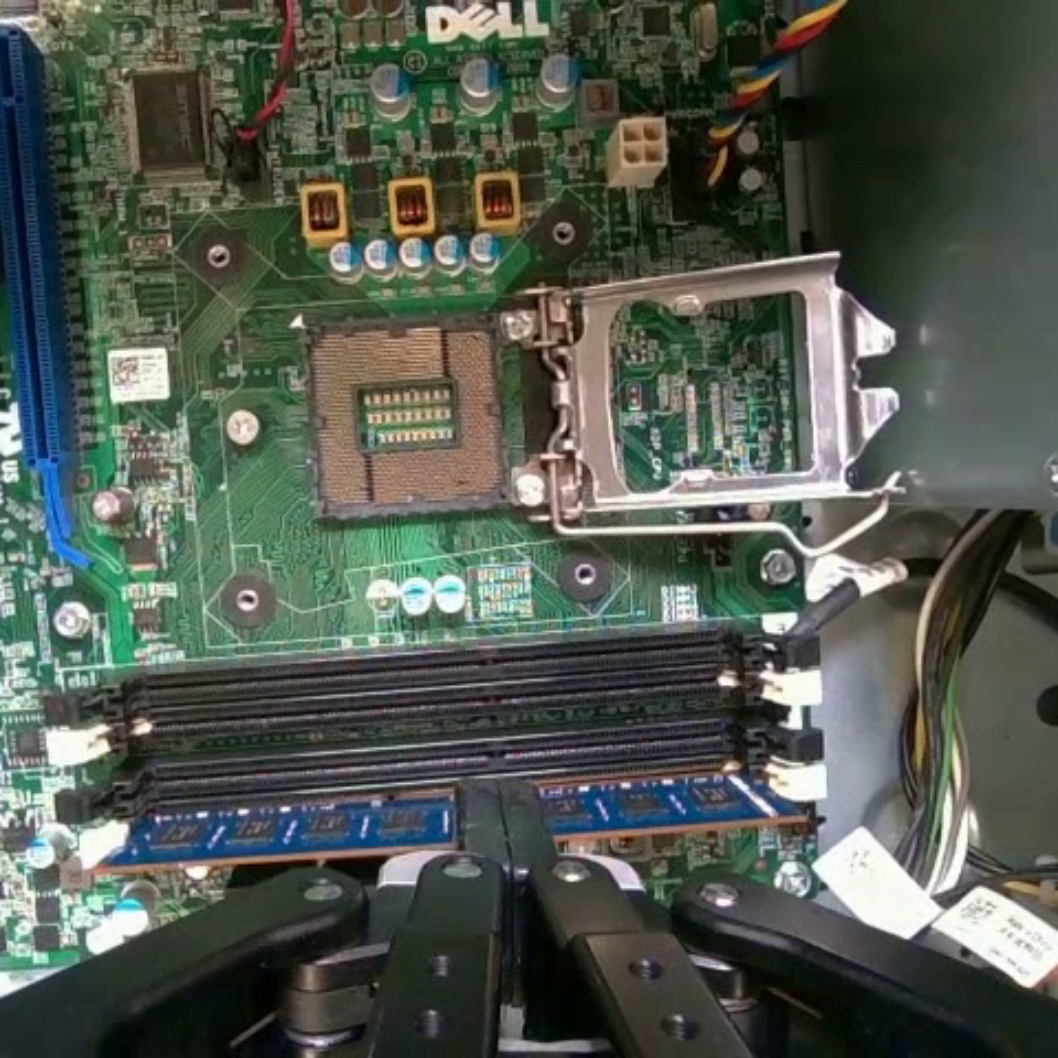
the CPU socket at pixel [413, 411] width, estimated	4.1 cm
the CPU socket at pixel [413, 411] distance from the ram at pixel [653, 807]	9.7 cm
